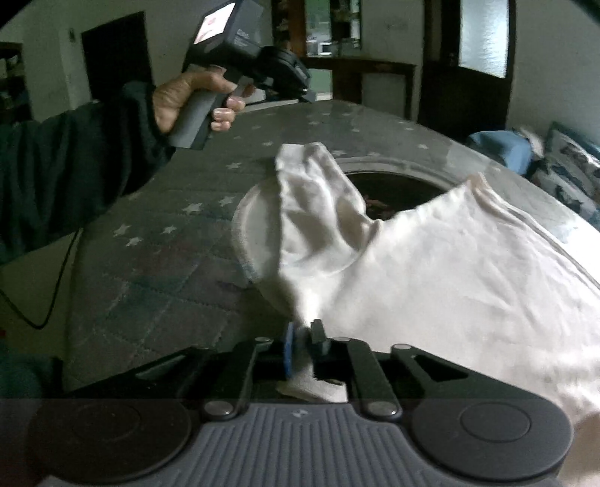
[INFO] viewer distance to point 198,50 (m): 0.220
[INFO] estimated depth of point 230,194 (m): 0.330
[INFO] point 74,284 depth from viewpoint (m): 0.224
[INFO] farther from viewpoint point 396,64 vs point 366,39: point 366,39
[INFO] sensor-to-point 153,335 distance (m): 0.184
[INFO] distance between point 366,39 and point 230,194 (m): 2.861
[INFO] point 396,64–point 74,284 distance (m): 2.463
